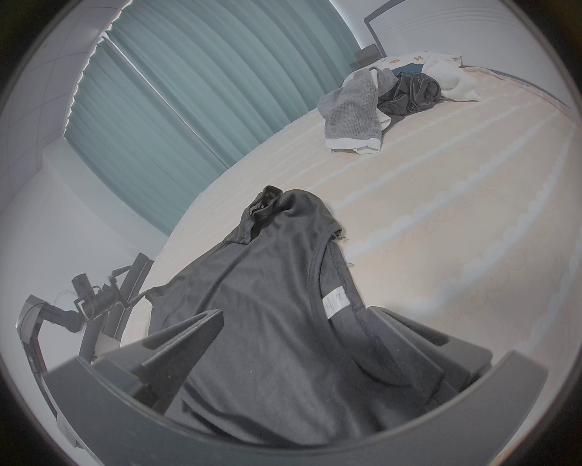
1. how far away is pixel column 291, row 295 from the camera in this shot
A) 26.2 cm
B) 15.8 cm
B) 15.8 cm
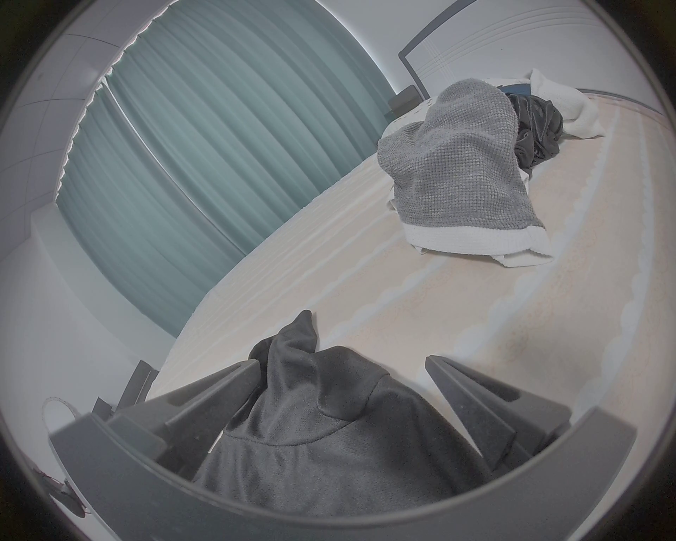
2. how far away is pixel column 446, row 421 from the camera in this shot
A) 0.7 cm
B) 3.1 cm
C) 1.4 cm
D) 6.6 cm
D) 6.6 cm
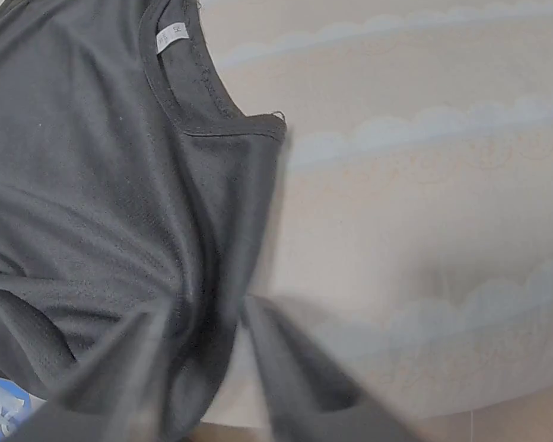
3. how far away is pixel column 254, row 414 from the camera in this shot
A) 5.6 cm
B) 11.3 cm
B) 11.3 cm
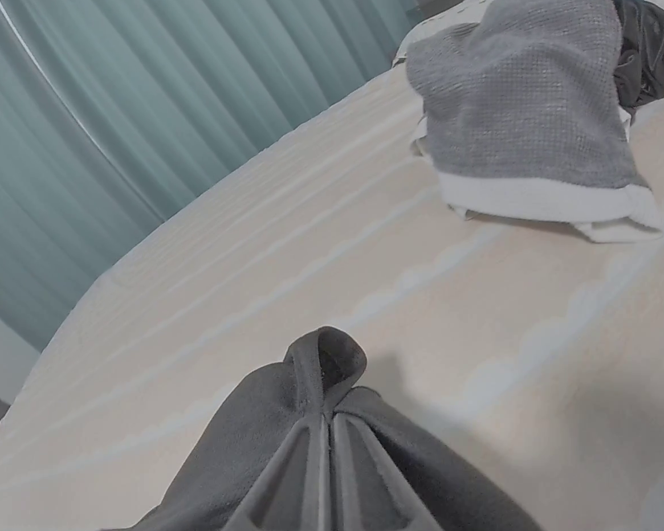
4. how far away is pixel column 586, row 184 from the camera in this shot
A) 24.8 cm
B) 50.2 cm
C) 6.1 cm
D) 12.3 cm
D) 12.3 cm
